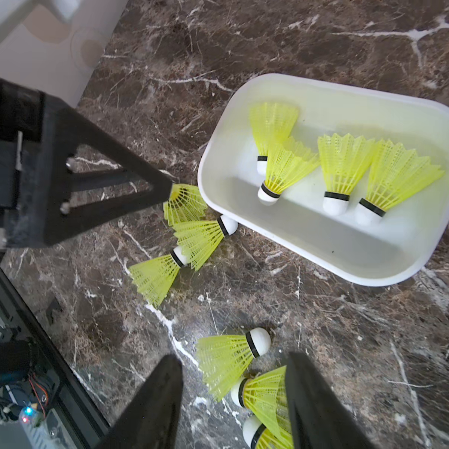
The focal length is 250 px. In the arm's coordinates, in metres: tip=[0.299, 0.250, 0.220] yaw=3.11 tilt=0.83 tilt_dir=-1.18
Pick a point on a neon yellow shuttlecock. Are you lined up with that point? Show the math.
Neon yellow shuttlecock: at (226, 354)
Going straight down, the gripper lands at: (310, 323)
Error right in the picture ≈ -0.085 m
Error up in the picture ≈ -0.031 m
Picture right, in the arm's axes = (cos(yaw), sin(yaw)) = (cos(3.11), sin(3.11)) = (-1.000, 0.032)
Picture up, in the arm's axes = (-sin(yaw), cos(yaw)) = (-0.032, -1.000)
Move = error right × picture right + error up × picture up = -0.085 × (-1.000, 0.032) + (-0.031) × (-0.032, -1.000) = (0.086, 0.028) m
New position = tip + move = (0.299, 0.250) + (0.086, 0.028) = (0.385, 0.278) m
Length of the move = √(0.086² + 0.028²) = 0.090 m
Lined up (within 0.02 m)? 0.090 ≥ 0.02, so no
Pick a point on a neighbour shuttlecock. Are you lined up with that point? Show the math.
Neighbour shuttlecock: at (274, 117)
Going straight down, the gripper lands at: (310, 323)
Error right in the picture ≈ -0.020 m
Error up in the picture ≈ 0.213 m
Picture right, in the arm's axes = (cos(yaw), sin(yaw)) = (cos(3.11), sin(3.11)) = (-1.000, 0.032)
Picture up, in the arm's axes = (-sin(yaw), cos(yaw)) = (-0.032, -1.000)
Move = error right × picture right + error up × picture up = -0.020 × (-1.000, 0.032) + 0.213 × (-0.032, -1.000) = (0.013, -0.214) m
New position = tip + move = (0.299, 0.250) + (0.013, -0.214) = (0.312, 0.036) m
Length of the move = √(0.013² + (-0.214)²) = 0.214 m
Lined up (within 0.02 m)? 0.214 ≥ 0.02, so no
